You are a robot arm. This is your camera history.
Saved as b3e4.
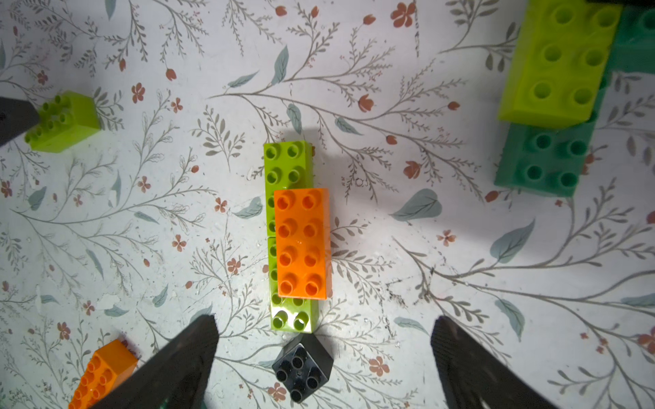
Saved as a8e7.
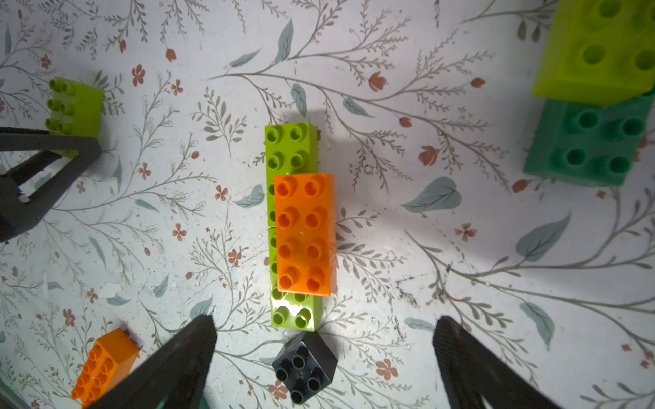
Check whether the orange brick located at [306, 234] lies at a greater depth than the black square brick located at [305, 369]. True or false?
false

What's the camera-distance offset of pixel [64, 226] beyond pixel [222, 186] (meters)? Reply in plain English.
Along the optical axis, pixel [64, 226] is offset behind pixel [222, 186] by 0.054 metres.

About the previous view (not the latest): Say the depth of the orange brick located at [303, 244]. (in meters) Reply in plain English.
The z-distance from the camera to the orange brick located at [303, 244] is 0.142 metres.

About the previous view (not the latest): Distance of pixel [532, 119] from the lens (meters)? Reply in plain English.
The range from the camera to pixel [532, 119] is 0.122 metres.

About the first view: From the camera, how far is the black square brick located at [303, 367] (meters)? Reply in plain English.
The range from the camera to the black square brick located at [303, 367] is 0.166 metres.

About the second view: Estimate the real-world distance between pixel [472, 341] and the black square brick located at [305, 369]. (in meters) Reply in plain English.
The vector from pixel [472, 341] to the black square brick located at [305, 369] has a length of 0.118 metres.

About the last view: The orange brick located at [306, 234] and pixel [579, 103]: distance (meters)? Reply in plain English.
The distance separating the orange brick located at [306, 234] and pixel [579, 103] is roughly 0.146 metres.

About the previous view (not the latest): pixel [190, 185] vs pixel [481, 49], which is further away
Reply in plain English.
Depth comparison of pixel [190, 185] and pixel [481, 49]: the farther is pixel [190, 185].

